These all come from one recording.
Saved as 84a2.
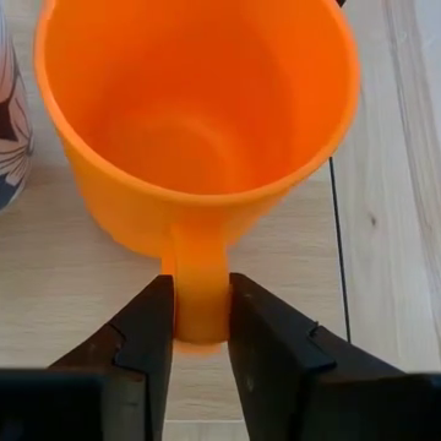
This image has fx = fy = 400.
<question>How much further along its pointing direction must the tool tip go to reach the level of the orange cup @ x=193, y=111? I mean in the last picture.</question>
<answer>Looks like 9 centimeters.</answer>
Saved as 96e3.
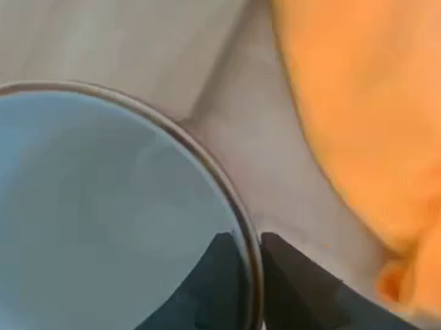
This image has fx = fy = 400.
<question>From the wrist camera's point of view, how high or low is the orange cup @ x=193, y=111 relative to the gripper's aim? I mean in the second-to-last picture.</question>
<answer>The orange cup @ x=193, y=111 is 4 centimeters up.</answer>
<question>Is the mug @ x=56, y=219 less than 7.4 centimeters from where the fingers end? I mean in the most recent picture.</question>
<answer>yes</answer>
